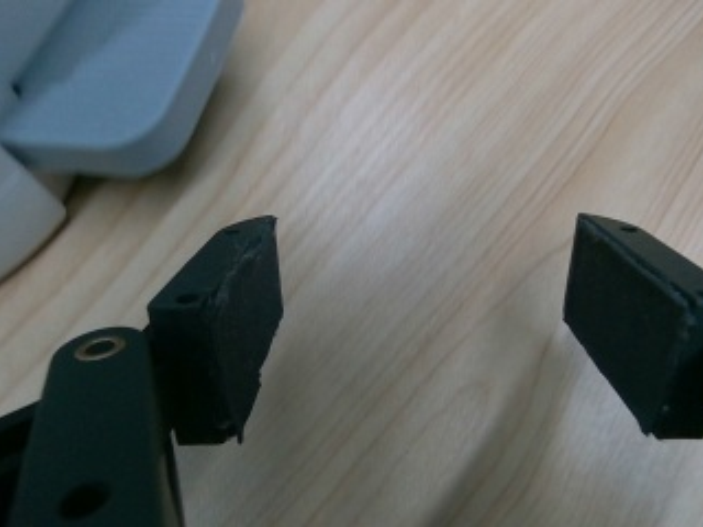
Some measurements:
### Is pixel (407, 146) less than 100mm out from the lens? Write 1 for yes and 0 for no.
0

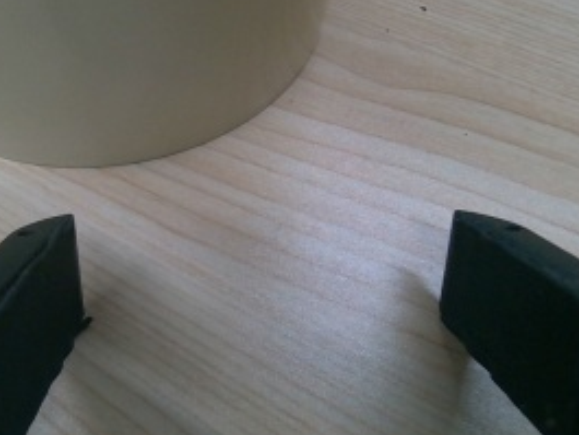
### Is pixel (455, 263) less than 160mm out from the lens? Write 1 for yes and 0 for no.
1

